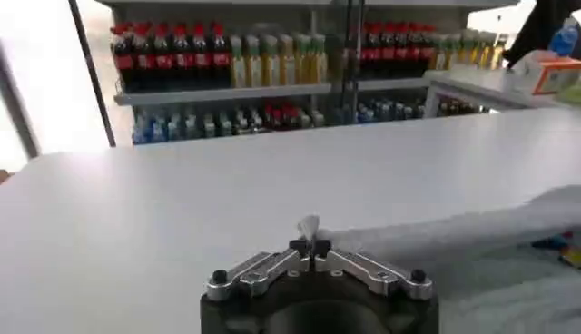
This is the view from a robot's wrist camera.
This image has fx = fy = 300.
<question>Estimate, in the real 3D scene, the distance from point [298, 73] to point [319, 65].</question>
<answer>3.8 in or so.</answer>
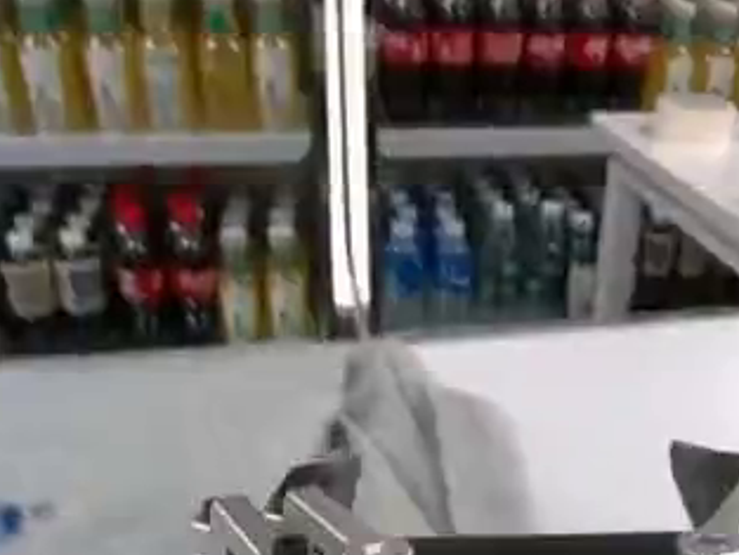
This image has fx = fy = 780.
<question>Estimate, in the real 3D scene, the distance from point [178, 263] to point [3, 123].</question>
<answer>11.2 in or so.</answer>
